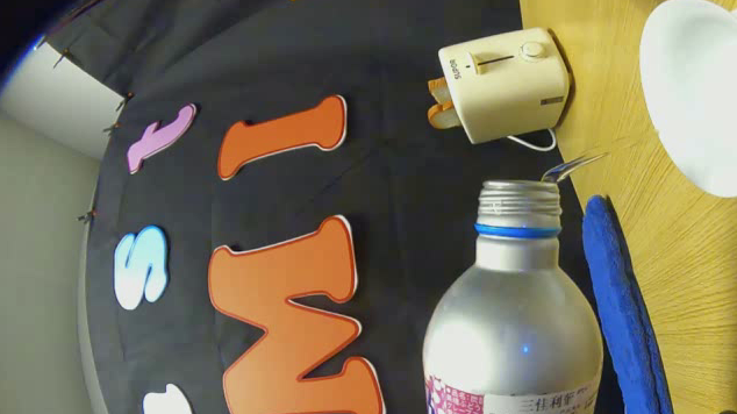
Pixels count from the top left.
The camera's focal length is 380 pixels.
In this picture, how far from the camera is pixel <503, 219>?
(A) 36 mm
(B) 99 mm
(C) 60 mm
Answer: (B)
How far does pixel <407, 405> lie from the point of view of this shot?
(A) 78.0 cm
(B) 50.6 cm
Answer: (B)
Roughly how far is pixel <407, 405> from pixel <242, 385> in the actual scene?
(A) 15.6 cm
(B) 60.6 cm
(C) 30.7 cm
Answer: (C)
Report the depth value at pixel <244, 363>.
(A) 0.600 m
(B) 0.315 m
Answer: (A)
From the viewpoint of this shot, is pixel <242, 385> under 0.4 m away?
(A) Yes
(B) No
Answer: (B)
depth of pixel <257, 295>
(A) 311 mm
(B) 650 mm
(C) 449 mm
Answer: (B)
